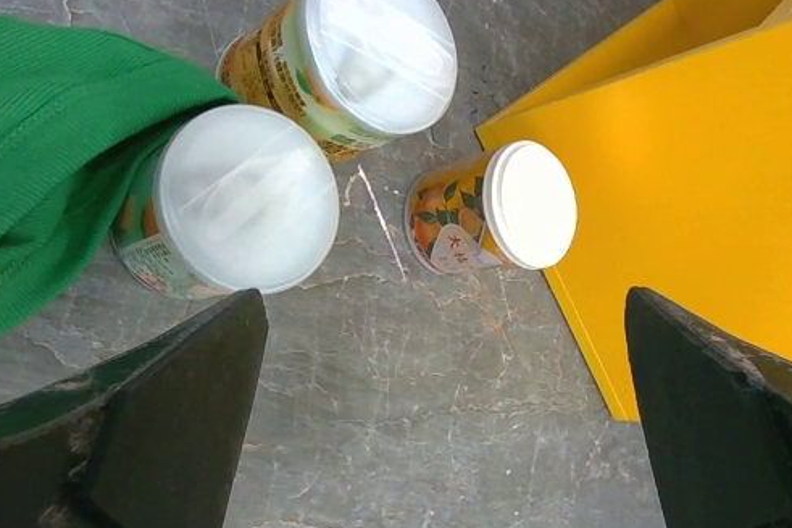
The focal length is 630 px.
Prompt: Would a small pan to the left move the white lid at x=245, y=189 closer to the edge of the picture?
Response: No.

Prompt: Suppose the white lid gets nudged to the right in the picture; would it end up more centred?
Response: Yes.

